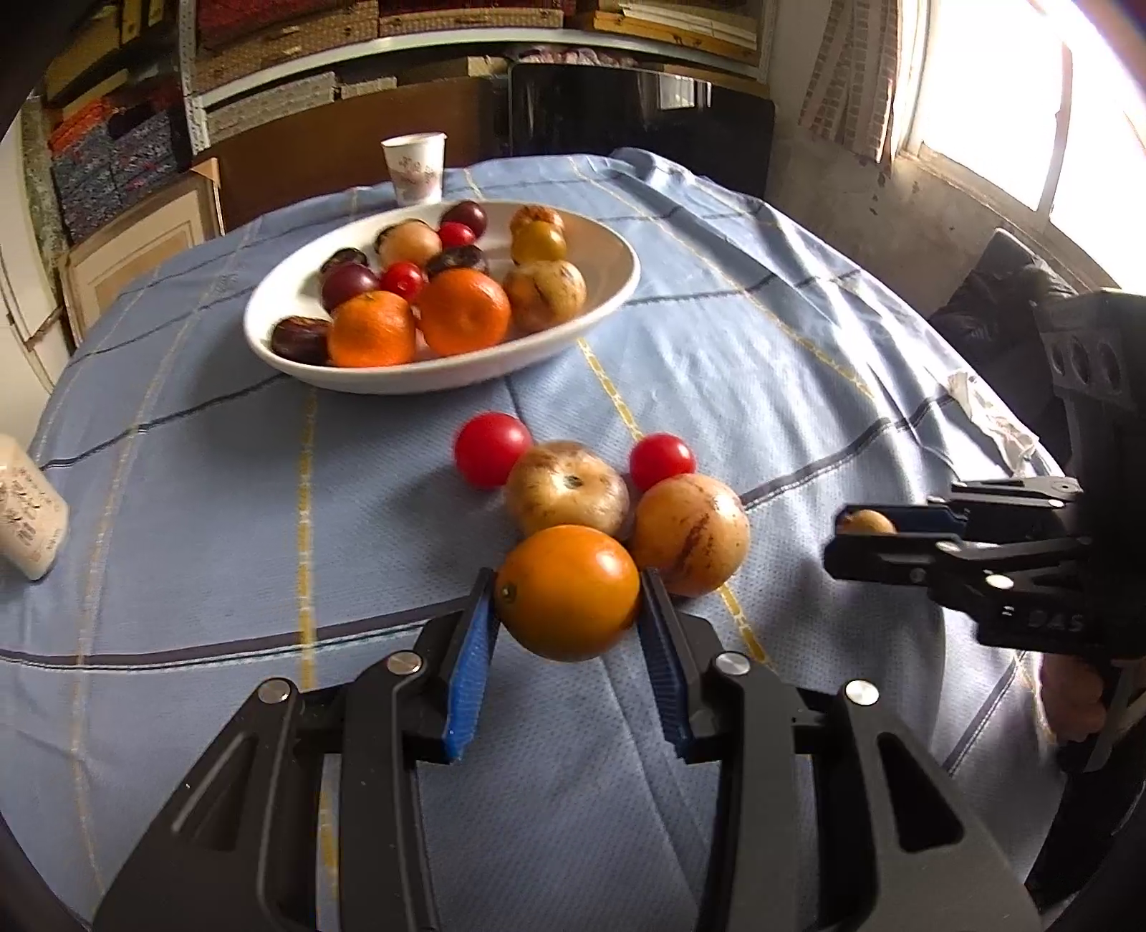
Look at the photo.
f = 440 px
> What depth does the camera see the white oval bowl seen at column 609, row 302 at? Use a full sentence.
The white oval bowl seen at column 609, row 302 has a depth from the camera of 21.0 centimetres.
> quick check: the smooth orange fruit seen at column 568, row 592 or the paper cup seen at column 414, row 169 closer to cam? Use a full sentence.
Checking the smooth orange fruit seen at column 568, row 592 against the paper cup seen at column 414, row 169, the one with less depth is the smooth orange fruit.
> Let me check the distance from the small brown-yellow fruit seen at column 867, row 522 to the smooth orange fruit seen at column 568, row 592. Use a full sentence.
The straight-line distance between the small brown-yellow fruit seen at column 867, row 522 and the smooth orange fruit seen at column 568, row 592 is 12.1 centimetres.
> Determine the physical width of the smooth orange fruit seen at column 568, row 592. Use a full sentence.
The smooth orange fruit seen at column 568, row 592 is roughly 3.7 centimetres across.
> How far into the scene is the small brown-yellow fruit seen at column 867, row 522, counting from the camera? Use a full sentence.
Along the camera's viewing axis, the small brown-yellow fruit seen at column 867, row 522 is 13.9 centimetres out.
